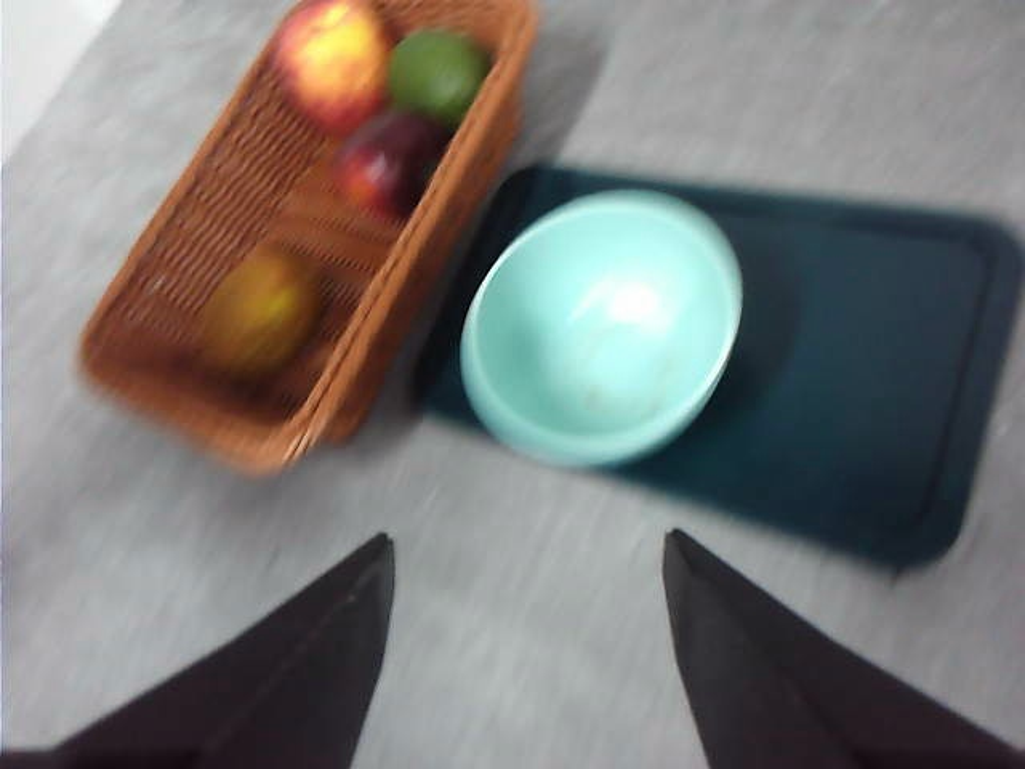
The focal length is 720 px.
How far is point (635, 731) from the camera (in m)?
0.297
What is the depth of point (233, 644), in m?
0.086
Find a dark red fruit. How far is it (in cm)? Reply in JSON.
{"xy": [388, 161], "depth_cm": 39.4}
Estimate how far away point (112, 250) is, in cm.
55.6
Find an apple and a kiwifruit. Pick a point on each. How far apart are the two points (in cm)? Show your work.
Apple: at (333, 56), depth ≈ 43.6 cm
Kiwifruit: at (257, 310), depth ≈ 40.1 cm
Gap across the image ≈ 15.9 cm
Depth gap = 43.6 - 40.1 = 3.5 cm
Distance = √(gap across the image² + depth gap²) = √(15.9² + 3.5²) = 16.3 cm
